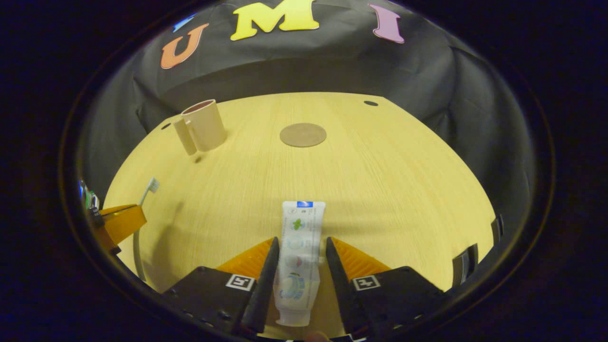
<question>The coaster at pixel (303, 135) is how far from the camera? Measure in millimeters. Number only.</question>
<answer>297</answer>
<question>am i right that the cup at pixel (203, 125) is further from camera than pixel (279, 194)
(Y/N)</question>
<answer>Y</answer>
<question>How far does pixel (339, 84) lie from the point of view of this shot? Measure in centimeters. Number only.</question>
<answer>51.4</answer>
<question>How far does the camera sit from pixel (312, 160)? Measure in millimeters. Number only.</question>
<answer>245</answer>
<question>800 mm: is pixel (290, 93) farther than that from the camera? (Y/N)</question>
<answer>N</answer>
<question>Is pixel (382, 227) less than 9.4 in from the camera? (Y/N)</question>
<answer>Y</answer>
